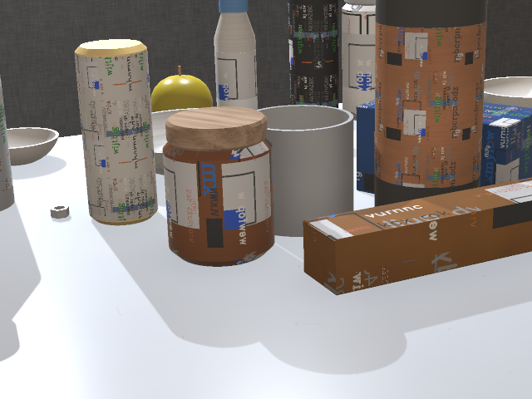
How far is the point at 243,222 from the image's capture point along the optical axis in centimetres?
63.9

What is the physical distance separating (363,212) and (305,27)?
42.4 centimetres

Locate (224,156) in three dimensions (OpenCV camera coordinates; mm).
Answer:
(-27, -28, 623)

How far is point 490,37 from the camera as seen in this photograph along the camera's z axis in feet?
14.146

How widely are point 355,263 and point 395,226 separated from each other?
0.035 metres

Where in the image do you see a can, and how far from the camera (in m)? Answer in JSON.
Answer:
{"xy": [116, 130], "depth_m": 0.709}

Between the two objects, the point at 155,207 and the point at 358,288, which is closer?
the point at 358,288

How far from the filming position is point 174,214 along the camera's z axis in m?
0.649

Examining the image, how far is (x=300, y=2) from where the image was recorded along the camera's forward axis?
1.009 m

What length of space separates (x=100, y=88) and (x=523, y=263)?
12.59 inches

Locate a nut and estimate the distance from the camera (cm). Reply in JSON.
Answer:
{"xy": [60, 211], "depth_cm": 75.4}

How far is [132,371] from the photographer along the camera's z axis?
0.515 metres

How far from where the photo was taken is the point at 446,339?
0.539 meters

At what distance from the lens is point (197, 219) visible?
0.637 meters

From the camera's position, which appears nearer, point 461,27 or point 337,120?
point 461,27

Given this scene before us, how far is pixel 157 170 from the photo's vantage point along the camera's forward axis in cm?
82.8

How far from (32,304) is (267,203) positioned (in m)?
0.166

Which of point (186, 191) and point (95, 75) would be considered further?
point (95, 75)

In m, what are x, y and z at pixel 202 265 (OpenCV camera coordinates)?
(-0.043, 0.044, 0.653)
